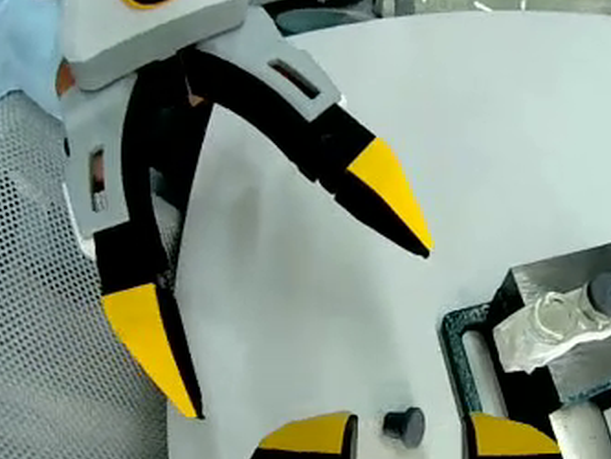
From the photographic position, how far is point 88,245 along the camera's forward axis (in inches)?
5.01

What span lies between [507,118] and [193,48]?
0.759 ft

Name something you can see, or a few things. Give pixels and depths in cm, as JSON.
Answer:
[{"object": "loose stopper", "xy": [406, 423], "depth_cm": 14.5}]

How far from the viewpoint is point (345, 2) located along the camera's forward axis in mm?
1318

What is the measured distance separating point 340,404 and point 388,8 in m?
1.450

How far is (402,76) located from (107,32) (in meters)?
0.271

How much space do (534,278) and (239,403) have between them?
15.2cm

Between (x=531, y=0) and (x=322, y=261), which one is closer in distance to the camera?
(x=322, y=261)

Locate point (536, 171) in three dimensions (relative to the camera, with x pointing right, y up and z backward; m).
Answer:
(0.152, 0.039, -0.222)

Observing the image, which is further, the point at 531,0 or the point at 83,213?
the point at 531,0

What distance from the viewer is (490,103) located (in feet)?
0.895

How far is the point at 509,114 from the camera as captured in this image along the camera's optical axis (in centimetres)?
26.1

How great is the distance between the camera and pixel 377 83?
32.0 centimetres

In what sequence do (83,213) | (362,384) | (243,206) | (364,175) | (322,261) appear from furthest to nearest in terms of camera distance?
(243,206) > (322,261) > (362,384) > (364,175) > (83,213)

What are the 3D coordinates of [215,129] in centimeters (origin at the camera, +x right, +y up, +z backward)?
(-8.3, 8.7, -33.3)

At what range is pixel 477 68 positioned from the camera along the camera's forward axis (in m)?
0.307

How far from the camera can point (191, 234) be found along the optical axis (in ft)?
0.854

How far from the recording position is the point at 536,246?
190 mm
